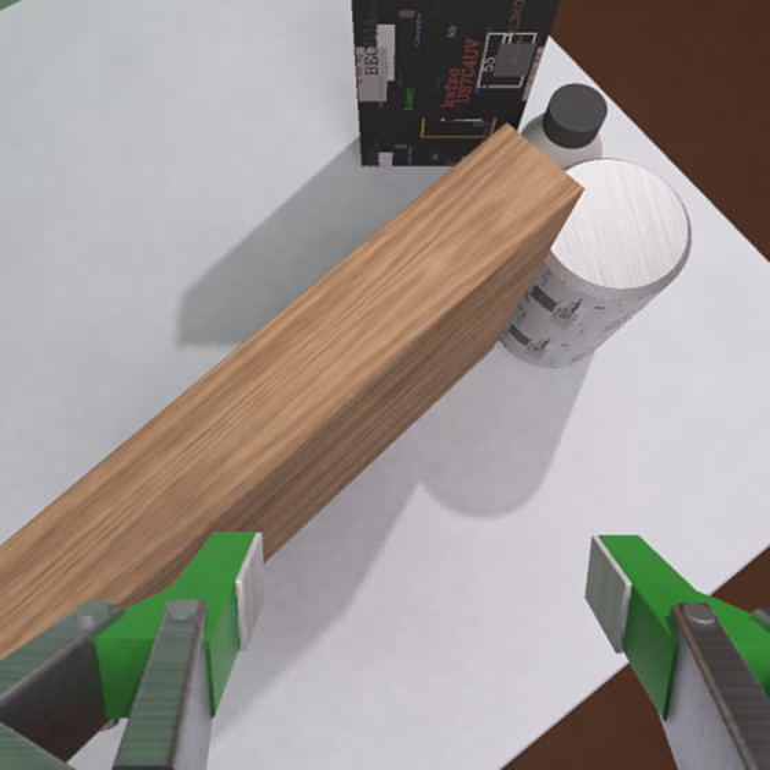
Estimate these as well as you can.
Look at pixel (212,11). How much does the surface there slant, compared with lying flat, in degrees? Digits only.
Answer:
0
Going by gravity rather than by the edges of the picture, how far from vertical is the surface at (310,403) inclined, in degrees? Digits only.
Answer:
90
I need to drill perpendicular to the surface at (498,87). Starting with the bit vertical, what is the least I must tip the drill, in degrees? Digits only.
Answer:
90
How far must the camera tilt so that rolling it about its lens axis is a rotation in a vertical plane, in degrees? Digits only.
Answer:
75
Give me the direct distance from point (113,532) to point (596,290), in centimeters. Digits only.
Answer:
21
